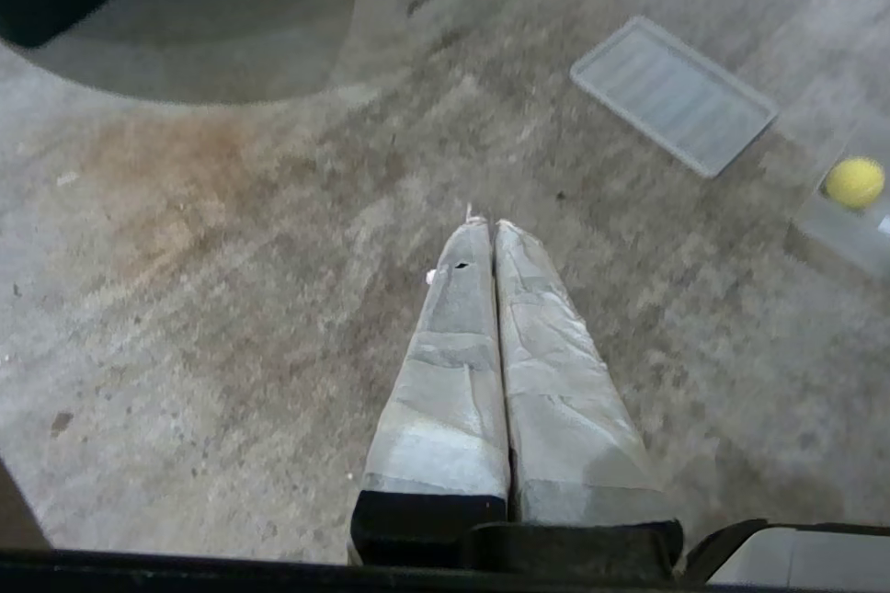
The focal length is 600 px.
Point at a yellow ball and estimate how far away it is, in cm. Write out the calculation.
Location: (856, 180)
Edge pixels: (843, 204), (868, 157)
Span in the image = sqrt((868 - 843)^2 + (204 - 157)^2) = 53 px
Real span: about 7.0 cm
Distance = focal length * real span / span in the image = 600 * 7.0 / 53 = 79.2 cm
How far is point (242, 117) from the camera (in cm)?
88.0
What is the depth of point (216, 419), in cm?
69.1
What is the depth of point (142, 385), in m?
0.71
